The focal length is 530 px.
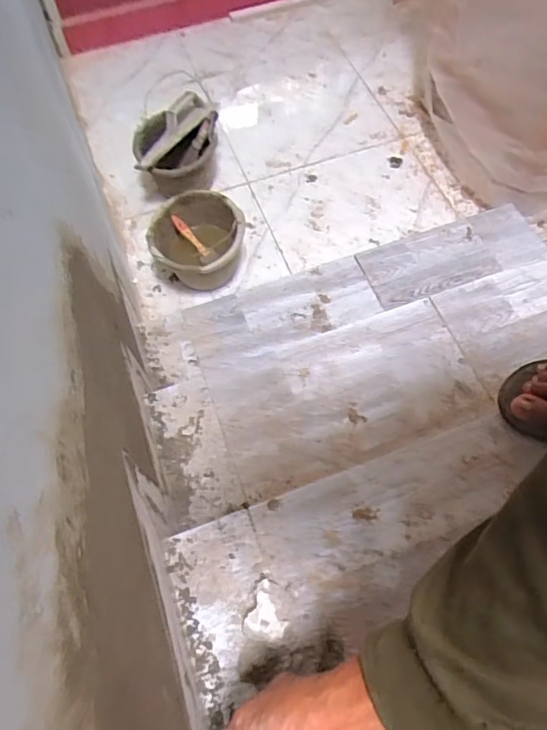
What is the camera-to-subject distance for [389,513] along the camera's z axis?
55.5 cm

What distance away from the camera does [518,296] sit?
897 mm

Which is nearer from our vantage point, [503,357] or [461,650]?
[461,650]

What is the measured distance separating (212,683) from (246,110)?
154.8cm

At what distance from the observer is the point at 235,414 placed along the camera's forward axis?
81.1cm

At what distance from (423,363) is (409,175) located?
0.89 metres

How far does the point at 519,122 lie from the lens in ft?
4.00

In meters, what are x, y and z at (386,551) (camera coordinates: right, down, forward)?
(0.114, 0.188, 0.534)

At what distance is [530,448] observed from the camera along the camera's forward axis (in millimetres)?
581

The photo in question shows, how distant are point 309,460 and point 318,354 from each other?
17.4 cm

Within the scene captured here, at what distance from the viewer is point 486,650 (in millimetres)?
278

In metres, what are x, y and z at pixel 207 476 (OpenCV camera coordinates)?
(-0.096, 0.163, 0.772)

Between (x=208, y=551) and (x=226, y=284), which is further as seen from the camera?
(x=226, y=284)

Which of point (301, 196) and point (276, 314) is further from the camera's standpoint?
point (301, 196)

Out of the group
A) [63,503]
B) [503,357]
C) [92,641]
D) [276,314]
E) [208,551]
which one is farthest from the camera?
[276,314]

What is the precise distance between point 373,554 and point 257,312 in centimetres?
66.0

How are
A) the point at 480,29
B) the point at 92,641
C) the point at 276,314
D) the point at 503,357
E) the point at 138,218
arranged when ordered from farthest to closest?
the point at 138,218
the point at 480,29
the point at 276,314
the point at 503,357
the point at 92,641

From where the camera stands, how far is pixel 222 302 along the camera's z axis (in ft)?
3.64

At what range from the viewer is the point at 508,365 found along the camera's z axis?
83.7cm

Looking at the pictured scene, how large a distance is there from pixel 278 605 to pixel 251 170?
1.28 meters

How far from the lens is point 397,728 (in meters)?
0.30

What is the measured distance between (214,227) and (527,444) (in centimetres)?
96.5

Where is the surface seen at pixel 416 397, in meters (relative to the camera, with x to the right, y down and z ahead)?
(0.221, 0.051, 0.816)
